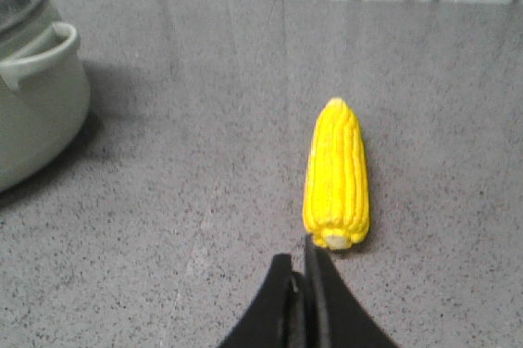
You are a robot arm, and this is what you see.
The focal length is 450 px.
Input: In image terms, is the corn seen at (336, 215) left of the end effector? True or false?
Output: False
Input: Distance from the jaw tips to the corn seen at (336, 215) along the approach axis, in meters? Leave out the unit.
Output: 0.197
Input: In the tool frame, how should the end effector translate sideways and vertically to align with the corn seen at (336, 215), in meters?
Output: right: 0.027 / down: 0.081
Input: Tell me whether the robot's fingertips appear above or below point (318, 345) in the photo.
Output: Above
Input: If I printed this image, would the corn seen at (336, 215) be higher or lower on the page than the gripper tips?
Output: Higher
